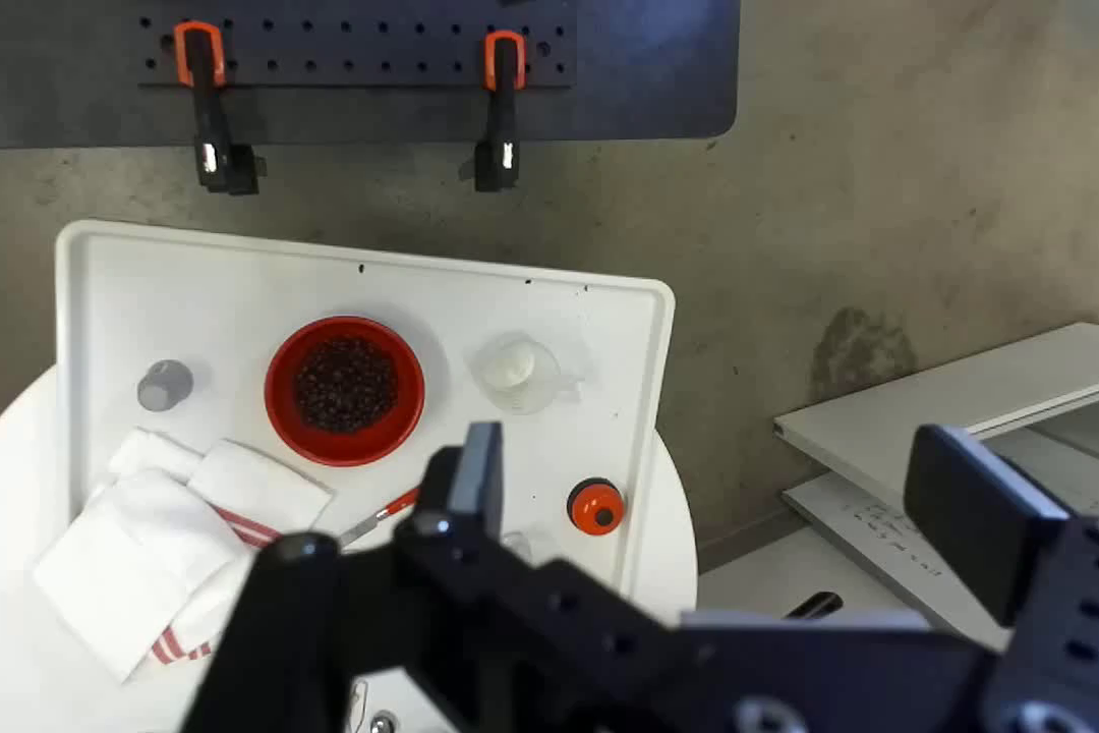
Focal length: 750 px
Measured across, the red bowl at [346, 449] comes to 7 inches.
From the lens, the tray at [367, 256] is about 32 inches away.
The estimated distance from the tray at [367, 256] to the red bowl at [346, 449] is 8 inches.
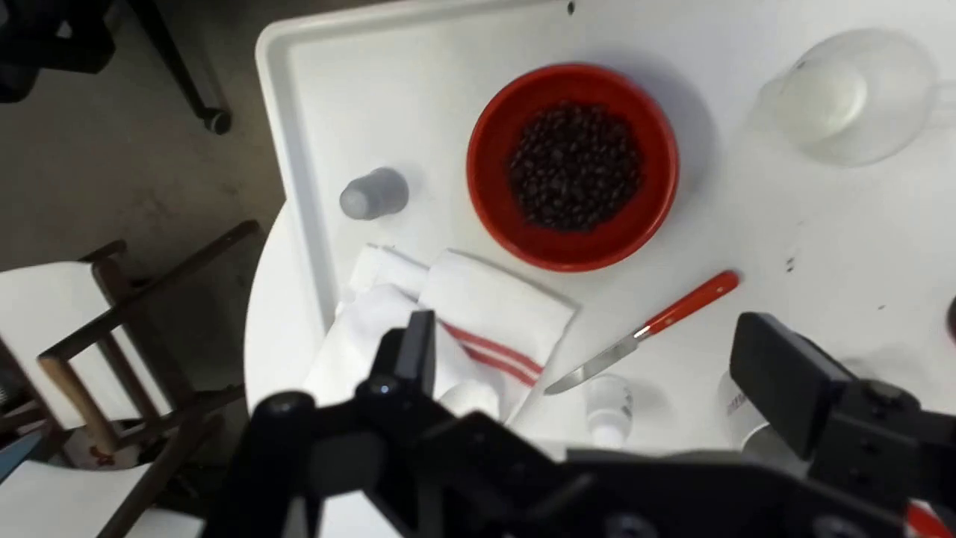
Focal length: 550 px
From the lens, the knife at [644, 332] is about 20 inches away.
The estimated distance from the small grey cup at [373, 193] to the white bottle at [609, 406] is 11 inches.
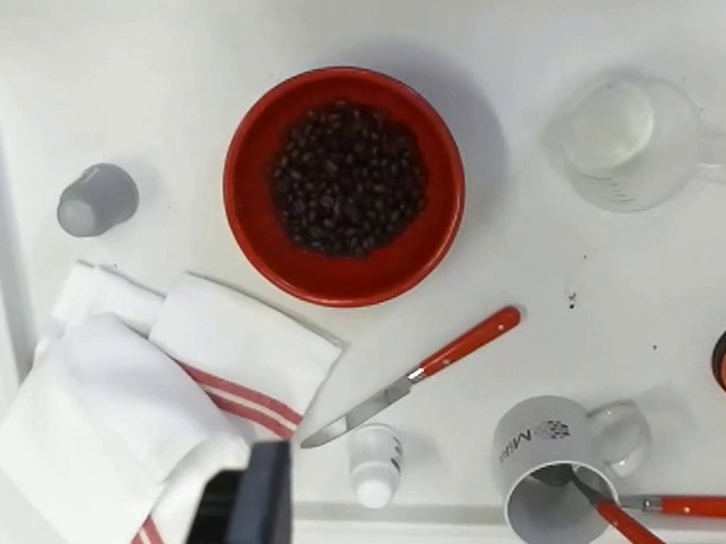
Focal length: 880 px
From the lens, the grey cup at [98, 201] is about 24 inches away.
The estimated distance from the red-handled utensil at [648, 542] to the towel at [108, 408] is 16 inches.
